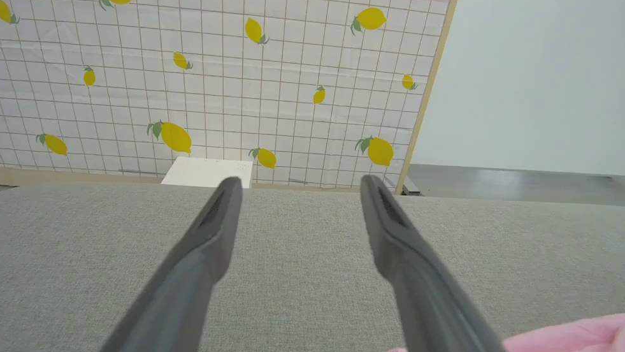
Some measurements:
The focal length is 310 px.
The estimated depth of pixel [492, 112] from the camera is 111 cm.
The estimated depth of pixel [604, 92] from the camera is 112 cm.
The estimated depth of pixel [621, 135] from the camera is 123 cm.
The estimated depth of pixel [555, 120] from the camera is 115 cm.
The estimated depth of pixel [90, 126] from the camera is 80 cm.
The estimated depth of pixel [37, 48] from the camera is 68 cm.
